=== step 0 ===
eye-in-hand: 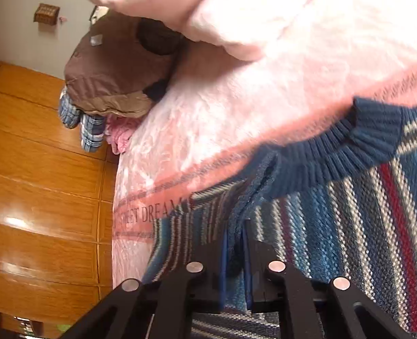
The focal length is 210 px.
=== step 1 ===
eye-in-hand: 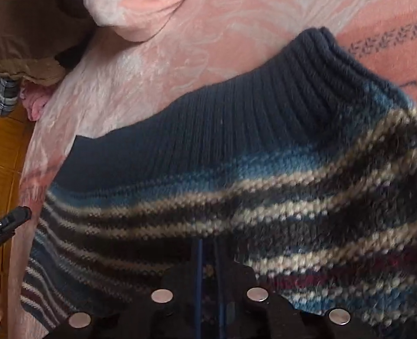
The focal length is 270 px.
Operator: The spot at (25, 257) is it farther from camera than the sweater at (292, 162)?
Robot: yes
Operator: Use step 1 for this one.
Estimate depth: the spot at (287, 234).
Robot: Looks like 0.121 m.
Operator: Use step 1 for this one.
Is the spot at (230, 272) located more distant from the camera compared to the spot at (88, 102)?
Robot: no
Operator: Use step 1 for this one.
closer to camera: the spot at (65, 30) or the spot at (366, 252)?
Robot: Looks like the spot at (366, 252).
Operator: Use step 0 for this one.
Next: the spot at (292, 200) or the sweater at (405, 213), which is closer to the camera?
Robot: The sweater at (405, 213) is the nearer one.
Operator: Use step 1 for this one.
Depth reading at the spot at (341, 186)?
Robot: Close to 0.114 m.
